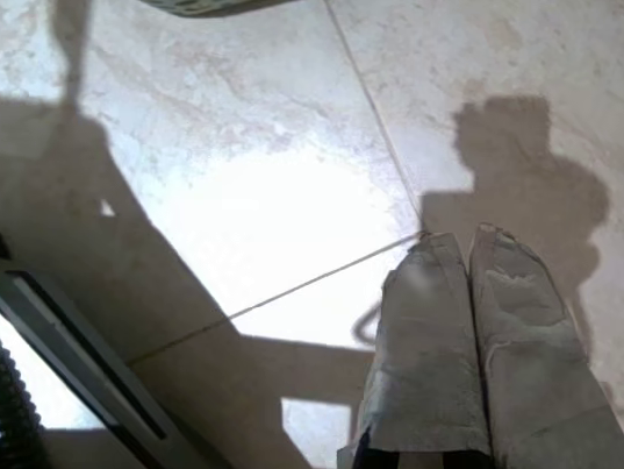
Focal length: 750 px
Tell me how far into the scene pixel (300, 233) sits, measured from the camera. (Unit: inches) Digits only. 24.0
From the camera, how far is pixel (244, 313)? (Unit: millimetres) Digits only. 615
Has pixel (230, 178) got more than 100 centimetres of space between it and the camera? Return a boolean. false
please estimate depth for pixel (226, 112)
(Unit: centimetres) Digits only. 61.3
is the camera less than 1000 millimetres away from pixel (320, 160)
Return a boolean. true
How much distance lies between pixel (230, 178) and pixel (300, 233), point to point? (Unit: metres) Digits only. 0.070
